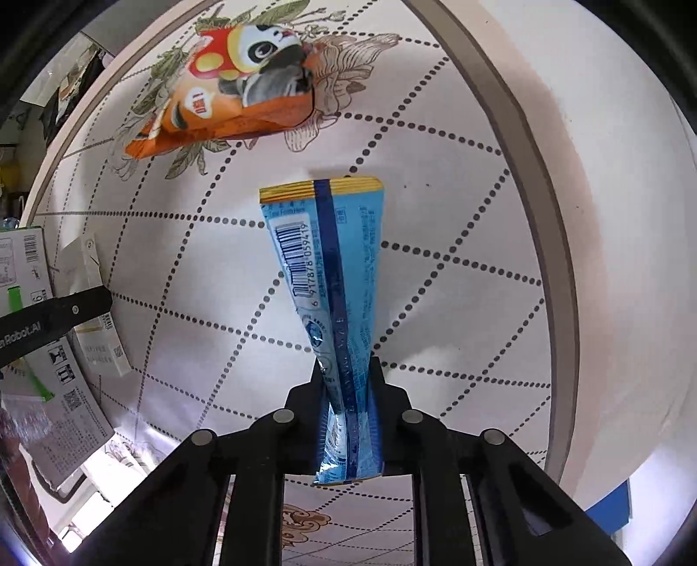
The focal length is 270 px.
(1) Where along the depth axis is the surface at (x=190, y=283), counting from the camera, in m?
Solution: 0.117 m
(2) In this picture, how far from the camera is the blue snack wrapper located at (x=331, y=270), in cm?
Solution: 7.7 cm
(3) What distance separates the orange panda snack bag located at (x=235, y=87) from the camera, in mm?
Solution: 59 mm
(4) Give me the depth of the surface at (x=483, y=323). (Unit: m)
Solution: 0.107 m
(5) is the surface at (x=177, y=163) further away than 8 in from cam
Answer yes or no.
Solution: No
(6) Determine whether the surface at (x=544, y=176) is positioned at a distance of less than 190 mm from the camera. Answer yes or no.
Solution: Yes
